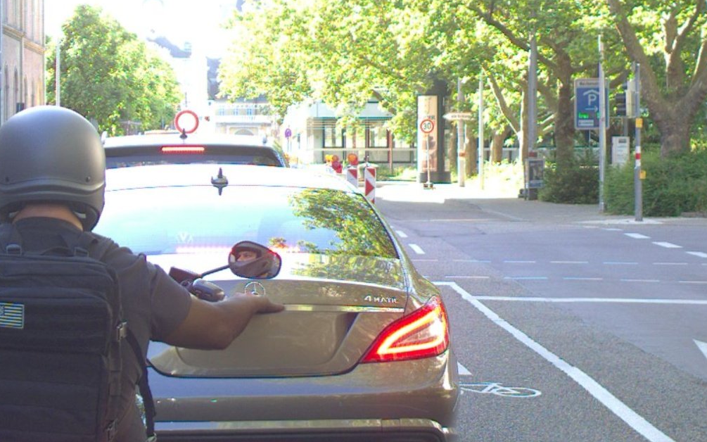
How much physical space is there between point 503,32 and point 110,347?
70.5 metres

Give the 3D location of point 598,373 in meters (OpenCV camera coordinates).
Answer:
(1.67, 1.03, 16.52)

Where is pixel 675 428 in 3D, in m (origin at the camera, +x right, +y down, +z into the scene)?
(1.78, 1.14, 13.43)

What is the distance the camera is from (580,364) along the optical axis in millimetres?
17085

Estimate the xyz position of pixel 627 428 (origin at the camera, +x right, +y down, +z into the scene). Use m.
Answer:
(1.51, 1.14, 13.41)

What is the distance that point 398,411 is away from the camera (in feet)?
30.1

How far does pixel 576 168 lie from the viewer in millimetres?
71957

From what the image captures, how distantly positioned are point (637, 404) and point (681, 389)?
104 cm

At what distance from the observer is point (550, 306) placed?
23.8 metres

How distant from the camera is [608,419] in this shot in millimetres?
13830

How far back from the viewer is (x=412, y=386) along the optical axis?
30.3 feet

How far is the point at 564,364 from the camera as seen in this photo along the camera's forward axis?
1713cm

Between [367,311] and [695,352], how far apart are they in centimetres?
937

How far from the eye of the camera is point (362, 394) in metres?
9.15

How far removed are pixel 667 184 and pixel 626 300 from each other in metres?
31.2

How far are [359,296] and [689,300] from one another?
16284 mm

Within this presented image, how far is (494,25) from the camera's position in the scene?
72.9m
